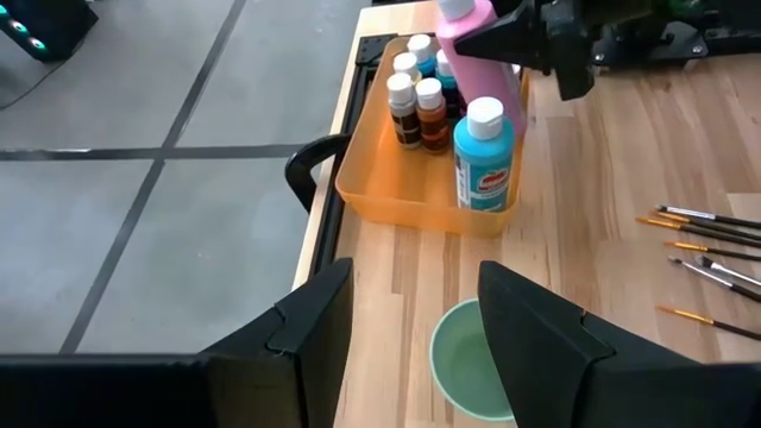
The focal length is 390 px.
1. After the pink bottle seen at 488,77 and the brush seen at 739,289 trade places, the pink bottle seen at 488,77 ends up on which side of where it started in the image, left or right?
right
2. With y pointing up, when moving the mouse from the brush seen at 739,289 to the pink bottle seen at 488,77, is the vertical offset negative or positive?
positive
3. Were the photo printed and hung upside down on a wall, which of the pink bottle seen at 488,77 or the brush seen at 739,289 would be seen nearer the ceiling?
the brush
4. Suppose someone rolled the pink bottle seen at 488,77 directly at the brush seen at 739,289. Would it head toward the right or left of the photo?
right
